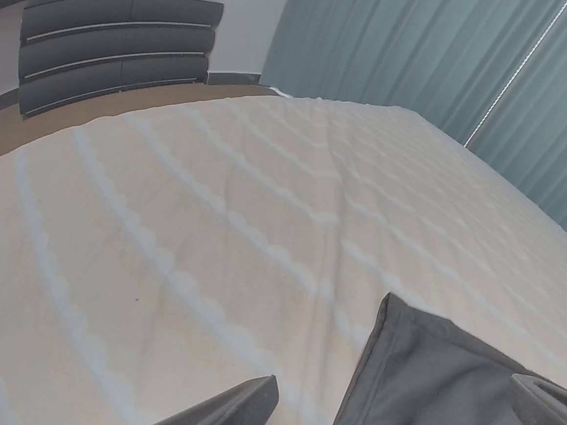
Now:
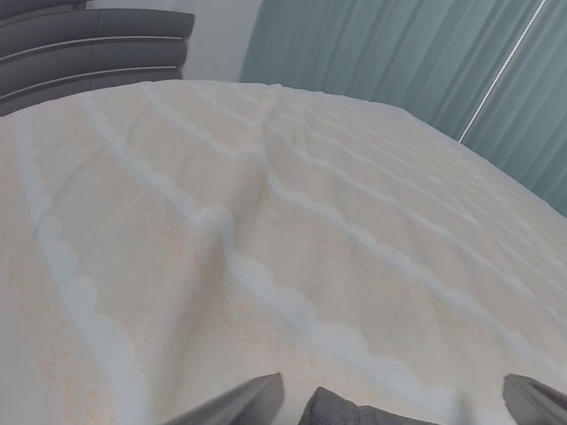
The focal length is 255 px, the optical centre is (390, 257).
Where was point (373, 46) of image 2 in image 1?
[394, 47]
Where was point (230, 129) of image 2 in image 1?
[306, 152]
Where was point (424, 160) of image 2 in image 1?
[433, 172]
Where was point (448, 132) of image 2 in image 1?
[456, 135]
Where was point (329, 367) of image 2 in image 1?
[386, 290]
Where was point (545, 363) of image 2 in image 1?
[492, 311]
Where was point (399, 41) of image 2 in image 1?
[419, 44]
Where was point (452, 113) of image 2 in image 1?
[462, 117]
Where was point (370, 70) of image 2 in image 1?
[389, 69]
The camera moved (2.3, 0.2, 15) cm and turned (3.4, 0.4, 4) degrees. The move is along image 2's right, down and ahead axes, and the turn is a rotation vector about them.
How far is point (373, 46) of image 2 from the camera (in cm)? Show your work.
Match in image 1: (394, 47)
Lens distortion: too large to triangulate
Estimated depth ≈ 115.3 cm
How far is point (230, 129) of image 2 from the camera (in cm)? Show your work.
Match in image 1: (306, 152)
Lens distortion: too large to triangulate
Estimated depth ≈ 21.5 cm
